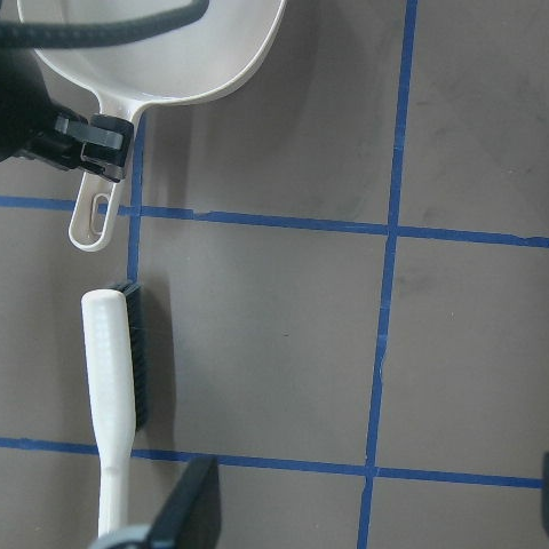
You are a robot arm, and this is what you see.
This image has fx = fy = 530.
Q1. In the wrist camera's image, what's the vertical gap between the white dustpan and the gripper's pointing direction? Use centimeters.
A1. up 22.3

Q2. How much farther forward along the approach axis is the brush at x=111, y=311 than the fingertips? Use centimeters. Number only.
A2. 29.6

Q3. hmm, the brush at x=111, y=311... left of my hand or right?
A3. left

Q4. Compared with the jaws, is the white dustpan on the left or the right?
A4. left

